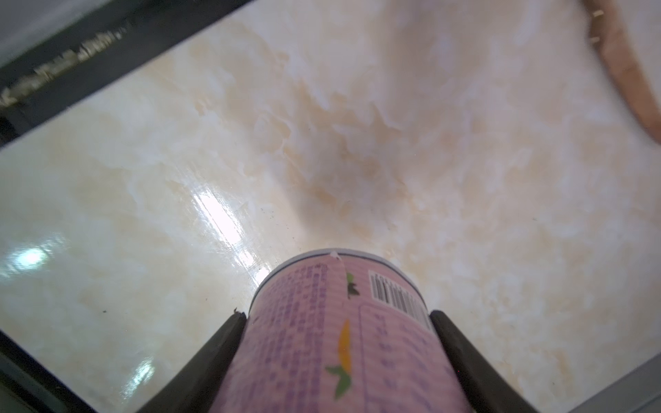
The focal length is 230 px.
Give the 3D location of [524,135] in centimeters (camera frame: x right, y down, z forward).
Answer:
(13.4, -4.0, 16.2)

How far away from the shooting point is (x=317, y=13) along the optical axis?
5.05 inches

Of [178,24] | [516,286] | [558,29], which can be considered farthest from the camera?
[516,286]

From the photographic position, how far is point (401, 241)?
169 millimetres

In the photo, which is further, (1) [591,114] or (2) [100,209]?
(1) [591,114]

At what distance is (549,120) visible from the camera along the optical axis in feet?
0.533

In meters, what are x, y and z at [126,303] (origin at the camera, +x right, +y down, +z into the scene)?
(-0.136, 0.066, 0.151)

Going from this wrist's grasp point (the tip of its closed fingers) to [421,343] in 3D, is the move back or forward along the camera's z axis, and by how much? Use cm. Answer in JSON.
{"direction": "back", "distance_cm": 3.2}

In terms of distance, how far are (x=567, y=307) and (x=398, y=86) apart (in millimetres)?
242

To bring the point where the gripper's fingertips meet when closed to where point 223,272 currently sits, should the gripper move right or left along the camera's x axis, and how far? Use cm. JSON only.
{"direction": "left", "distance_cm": 7.3}

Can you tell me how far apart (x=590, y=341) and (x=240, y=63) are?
0.374 metres

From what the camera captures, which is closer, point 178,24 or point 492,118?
point 178,24

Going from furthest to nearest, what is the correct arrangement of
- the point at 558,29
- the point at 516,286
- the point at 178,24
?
the point at 516,286
the point at 558,29
the point at 178,24

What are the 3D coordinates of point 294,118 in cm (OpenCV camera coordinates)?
(-2.4, -4.4, 13.9)

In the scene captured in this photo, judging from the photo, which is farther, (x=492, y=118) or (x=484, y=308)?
(x=484, y=308)

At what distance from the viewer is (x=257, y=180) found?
14.4 cm

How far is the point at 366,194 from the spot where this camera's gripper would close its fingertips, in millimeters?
84

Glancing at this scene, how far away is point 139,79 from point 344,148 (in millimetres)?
118

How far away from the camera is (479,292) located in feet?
0.623

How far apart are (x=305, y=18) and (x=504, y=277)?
228 mm

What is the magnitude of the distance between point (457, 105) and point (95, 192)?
0.741 ft

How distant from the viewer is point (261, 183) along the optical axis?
145 millimetres

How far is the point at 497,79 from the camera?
15.1 centimetres

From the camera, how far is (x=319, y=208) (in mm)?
154

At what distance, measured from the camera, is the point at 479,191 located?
168 millimetres

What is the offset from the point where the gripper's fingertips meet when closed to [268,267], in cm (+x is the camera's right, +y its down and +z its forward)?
(-4.4, -0.5, 6.4)

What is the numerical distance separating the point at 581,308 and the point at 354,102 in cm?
27.1
